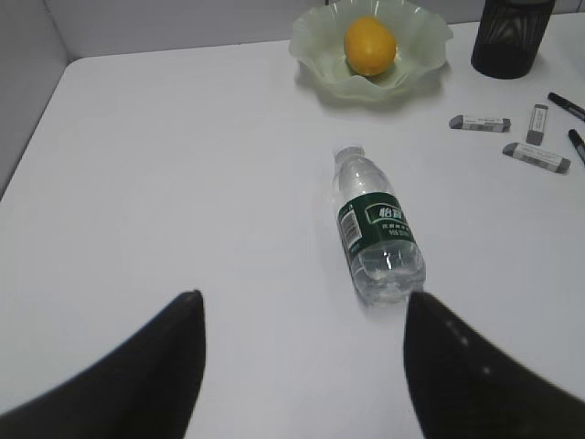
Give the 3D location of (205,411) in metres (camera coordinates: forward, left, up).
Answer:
(0.336, 0.065, -0.154)

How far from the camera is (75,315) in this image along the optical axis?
394 mm

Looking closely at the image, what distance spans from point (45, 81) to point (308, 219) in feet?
1.384

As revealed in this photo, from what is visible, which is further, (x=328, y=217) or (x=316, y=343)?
(x=328, y=217)

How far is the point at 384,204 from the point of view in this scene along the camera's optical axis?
389 mm

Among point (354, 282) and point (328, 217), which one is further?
point (328, 217)

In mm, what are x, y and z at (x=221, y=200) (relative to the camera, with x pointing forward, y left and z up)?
(478, 76, 3)

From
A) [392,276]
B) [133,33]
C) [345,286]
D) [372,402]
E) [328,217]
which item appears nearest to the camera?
[372,402]

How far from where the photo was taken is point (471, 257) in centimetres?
41.3

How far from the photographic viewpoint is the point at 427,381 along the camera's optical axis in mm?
101

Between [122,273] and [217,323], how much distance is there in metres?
0.109

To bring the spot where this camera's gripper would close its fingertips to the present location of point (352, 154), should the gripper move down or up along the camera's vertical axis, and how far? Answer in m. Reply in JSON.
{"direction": "up", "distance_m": 0.085}

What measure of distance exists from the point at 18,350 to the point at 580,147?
1.907 ft

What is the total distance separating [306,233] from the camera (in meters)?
0.442

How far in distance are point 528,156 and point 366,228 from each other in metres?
0.231

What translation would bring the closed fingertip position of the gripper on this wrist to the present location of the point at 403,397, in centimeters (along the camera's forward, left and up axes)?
(21.5, -7.9, -10.8)

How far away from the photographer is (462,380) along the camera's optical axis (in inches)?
3.24

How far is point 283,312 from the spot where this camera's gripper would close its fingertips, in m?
0.273

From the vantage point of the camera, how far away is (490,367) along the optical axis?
0.266 feet

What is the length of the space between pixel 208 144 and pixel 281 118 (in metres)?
0.098

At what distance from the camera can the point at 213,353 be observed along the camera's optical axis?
1.198ft

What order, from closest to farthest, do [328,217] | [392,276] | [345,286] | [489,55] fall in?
1. [392,276]
2. [345,286]
3. [328,217]
4. [489,55]

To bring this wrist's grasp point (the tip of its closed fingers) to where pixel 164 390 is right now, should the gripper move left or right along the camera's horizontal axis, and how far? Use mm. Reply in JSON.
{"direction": "left", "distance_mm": 28}

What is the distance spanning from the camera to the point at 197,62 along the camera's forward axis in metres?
0.666

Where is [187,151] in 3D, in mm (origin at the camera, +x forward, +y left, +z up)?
(535, 125, 62)

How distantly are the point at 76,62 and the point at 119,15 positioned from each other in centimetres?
10.4

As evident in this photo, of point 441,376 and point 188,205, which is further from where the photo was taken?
point 188,205
